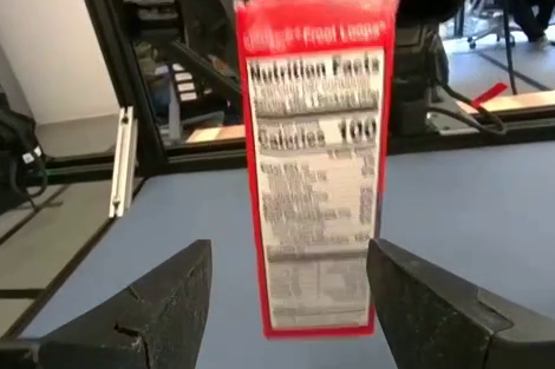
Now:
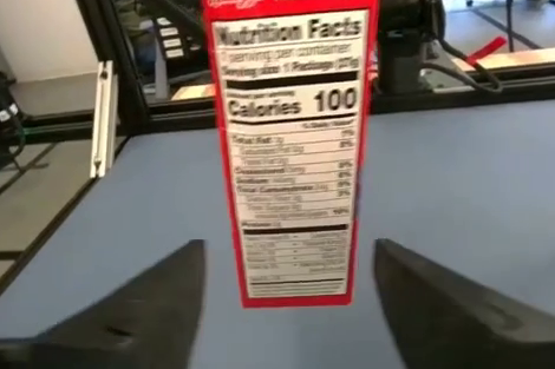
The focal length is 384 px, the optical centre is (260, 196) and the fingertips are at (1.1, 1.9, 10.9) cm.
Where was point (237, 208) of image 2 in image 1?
[263, 234]
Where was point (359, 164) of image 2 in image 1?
[379, 191]
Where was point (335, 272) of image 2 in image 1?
[358, 302]
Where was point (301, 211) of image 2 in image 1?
[324, 237]
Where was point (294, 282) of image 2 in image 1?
[317, 311]
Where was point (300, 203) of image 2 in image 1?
[323, 229]
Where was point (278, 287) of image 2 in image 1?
[301, 315]
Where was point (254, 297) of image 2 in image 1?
[277, 327]
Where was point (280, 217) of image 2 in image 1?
[304, 243]
